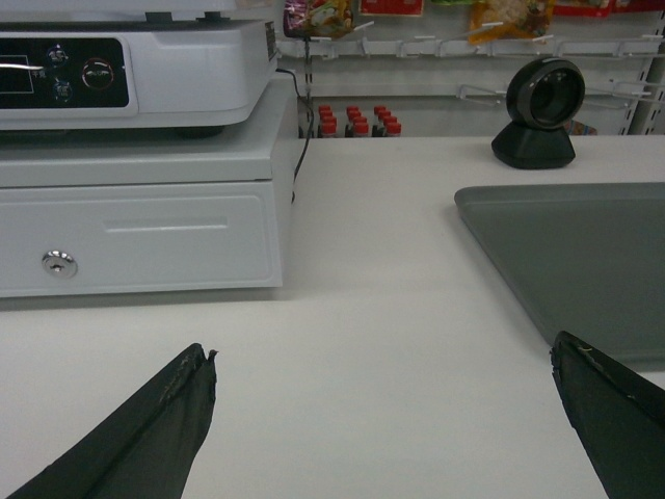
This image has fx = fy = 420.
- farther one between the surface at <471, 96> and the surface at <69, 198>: surface at <471, 96>
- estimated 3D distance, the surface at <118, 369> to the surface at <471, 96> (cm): 113.8
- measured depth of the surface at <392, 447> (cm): 21.4
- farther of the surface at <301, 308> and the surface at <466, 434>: surface at <301, 308>
